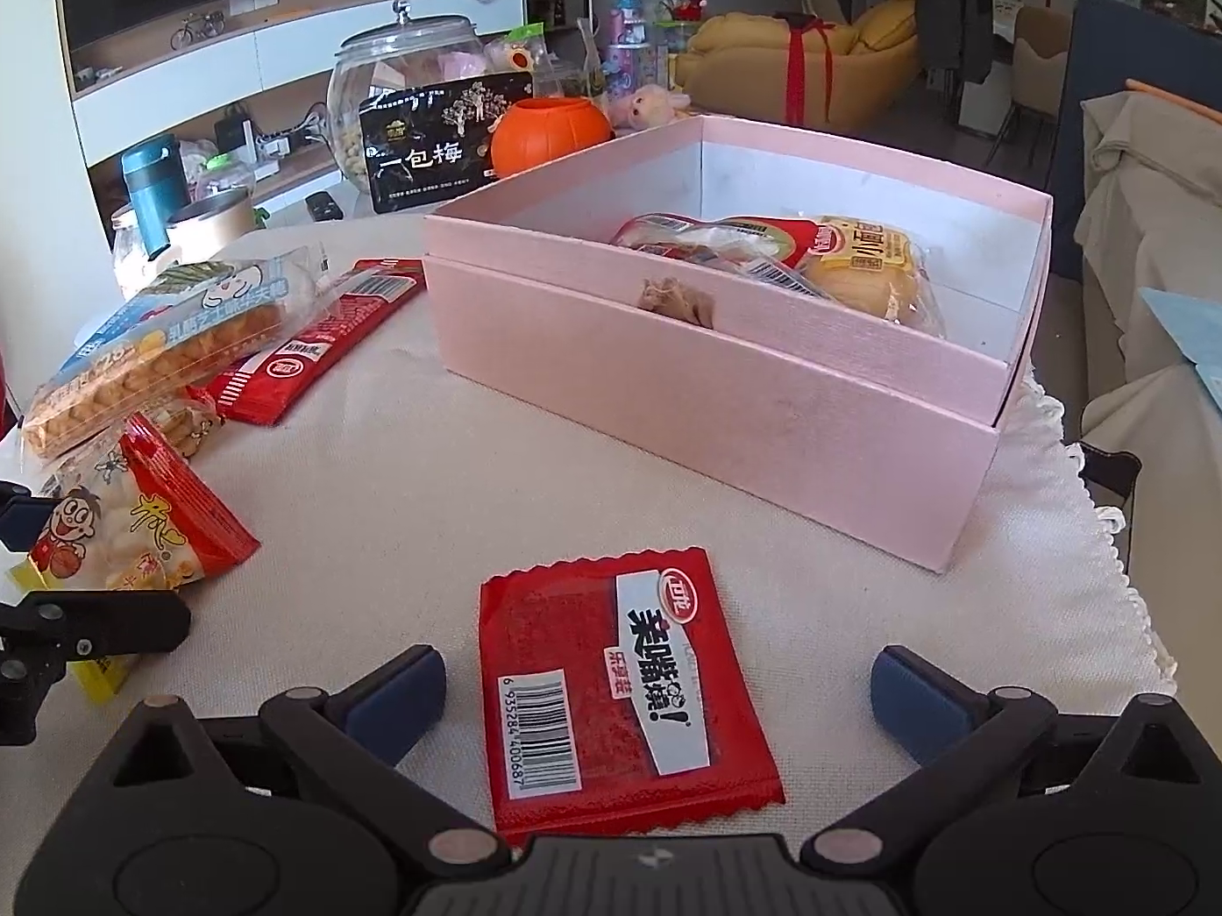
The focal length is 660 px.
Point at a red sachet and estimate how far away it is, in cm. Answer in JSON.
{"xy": [614, 698], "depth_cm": 14.3}
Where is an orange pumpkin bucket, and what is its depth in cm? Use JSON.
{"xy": [537, 132], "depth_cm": 66.4}
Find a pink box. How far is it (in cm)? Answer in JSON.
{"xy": [844, 417], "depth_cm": 15.9}
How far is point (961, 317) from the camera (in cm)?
28.0
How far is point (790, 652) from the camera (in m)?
0.155
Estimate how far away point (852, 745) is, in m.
0.135
